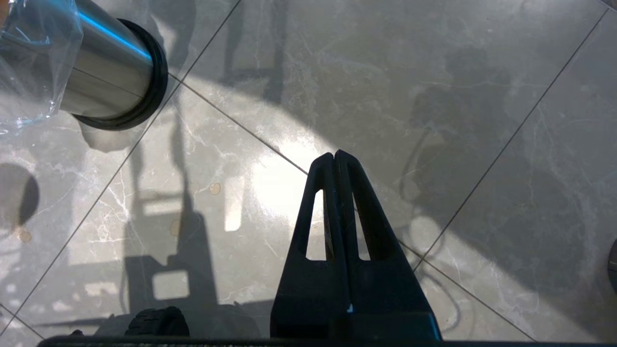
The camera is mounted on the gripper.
closer one? the trash bin seen at 106,73 / point 25,332
trash bin seen at 106,73
closer one? point 34,94 / point 175,284
point 34,94
What's the camera depth reading for point 361,63? (in mm) A rough figure will do. Number only.
606
